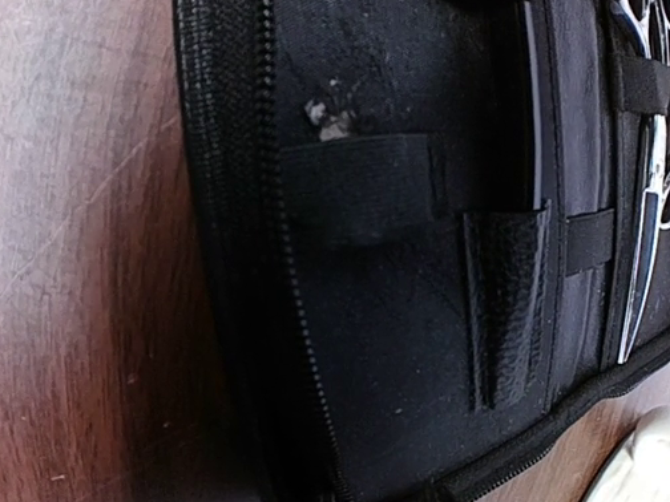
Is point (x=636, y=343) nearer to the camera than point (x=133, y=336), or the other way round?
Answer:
point (x=133, y=336)
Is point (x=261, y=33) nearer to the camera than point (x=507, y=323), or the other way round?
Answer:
point (x=261, y=33)
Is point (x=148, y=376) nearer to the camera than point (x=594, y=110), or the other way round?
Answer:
point (x=148, y=376)
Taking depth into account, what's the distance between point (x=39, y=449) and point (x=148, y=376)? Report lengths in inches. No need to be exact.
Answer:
~1 inch
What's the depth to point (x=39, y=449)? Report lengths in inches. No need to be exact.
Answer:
~3 inches
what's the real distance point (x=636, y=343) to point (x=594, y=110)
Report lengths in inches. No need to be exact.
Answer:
~4 inches
